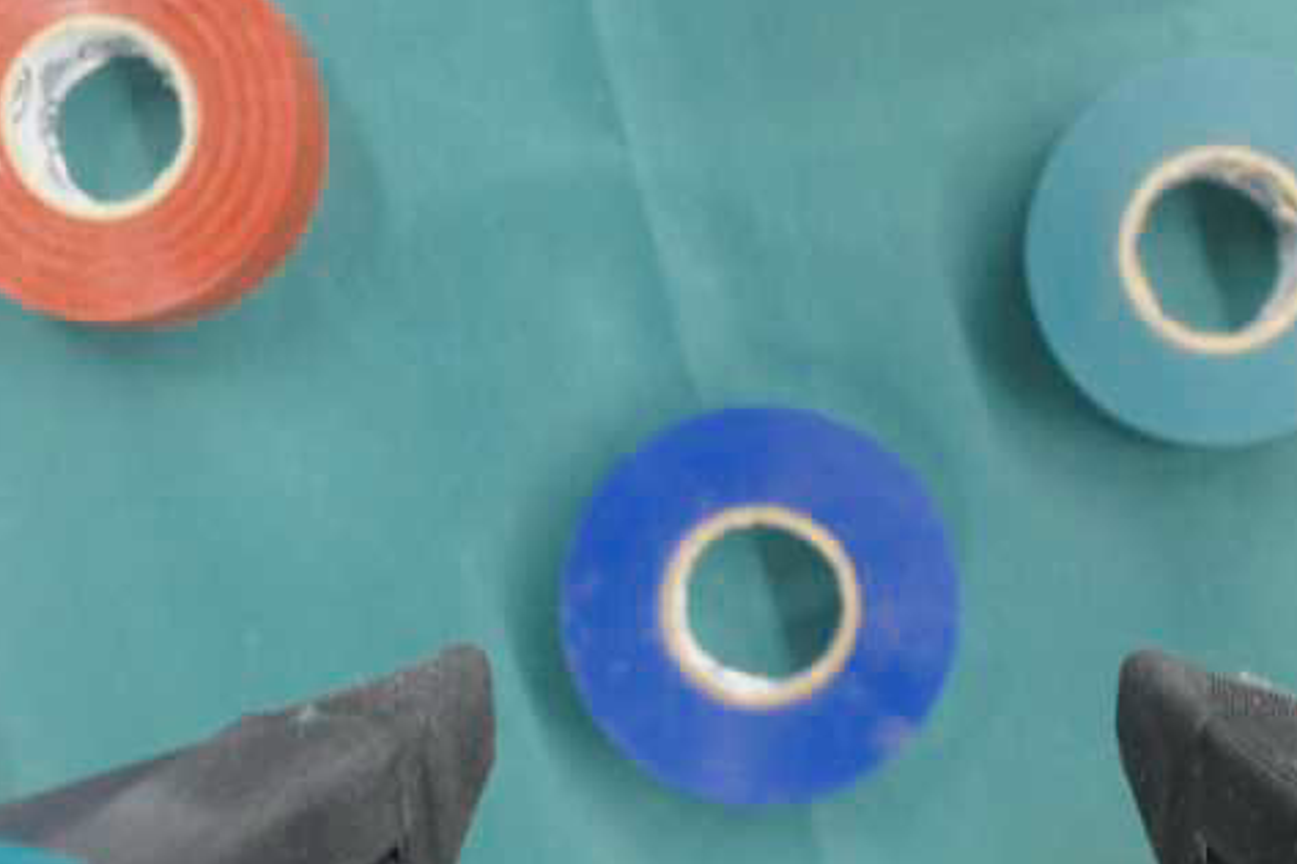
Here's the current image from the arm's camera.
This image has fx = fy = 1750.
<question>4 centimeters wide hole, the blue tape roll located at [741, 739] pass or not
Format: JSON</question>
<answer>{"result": false}</answer>
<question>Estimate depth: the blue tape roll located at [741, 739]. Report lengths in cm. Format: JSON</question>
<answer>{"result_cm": 32.8}</answer>
